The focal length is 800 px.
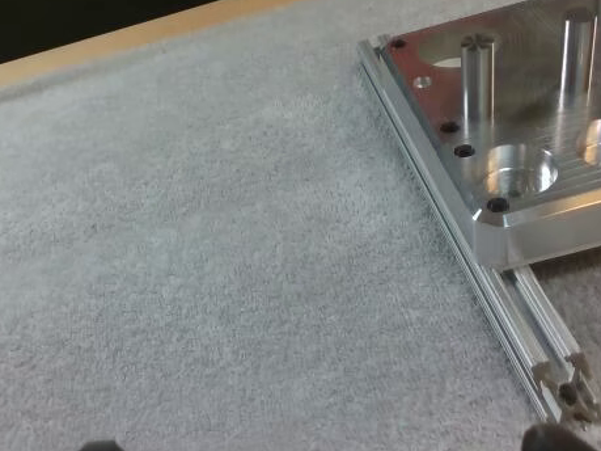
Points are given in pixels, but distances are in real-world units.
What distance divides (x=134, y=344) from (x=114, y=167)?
0.17m

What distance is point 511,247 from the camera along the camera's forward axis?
393mm

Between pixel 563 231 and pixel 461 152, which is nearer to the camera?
pixel 563 231

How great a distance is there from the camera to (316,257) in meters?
0.46

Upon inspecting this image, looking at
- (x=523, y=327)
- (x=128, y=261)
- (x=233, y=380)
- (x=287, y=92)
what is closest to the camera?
(x=523, y=327)

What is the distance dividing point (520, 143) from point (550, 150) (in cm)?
1.5

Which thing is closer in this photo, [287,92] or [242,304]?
[242,304]

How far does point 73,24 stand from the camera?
1009 mm

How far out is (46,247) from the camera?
0.51 meters

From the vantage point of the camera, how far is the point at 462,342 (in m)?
0.40

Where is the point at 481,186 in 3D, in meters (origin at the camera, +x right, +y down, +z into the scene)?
(0.090, -0.019, 0.401)

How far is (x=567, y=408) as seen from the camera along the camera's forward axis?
358 mm

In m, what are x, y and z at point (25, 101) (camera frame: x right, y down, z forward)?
(-0.224, -0.101, 0.652)

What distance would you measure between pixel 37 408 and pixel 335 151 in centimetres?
24.6

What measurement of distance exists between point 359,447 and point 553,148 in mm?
180

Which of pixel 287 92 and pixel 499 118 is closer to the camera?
pixel 499 118

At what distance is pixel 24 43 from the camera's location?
1005 mm

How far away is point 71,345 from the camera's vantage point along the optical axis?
44.6cm

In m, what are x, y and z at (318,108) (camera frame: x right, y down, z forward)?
(0.013, -0.084, 0.573)

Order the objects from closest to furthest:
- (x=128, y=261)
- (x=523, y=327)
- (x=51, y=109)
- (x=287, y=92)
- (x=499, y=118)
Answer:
(x=523, y=327)
(x=499, y=118)
(x=128, y=261)
(x=287, y=92)
(x=51, y=109)

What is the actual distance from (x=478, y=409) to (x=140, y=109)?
0.36 metres

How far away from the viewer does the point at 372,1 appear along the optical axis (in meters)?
0.67
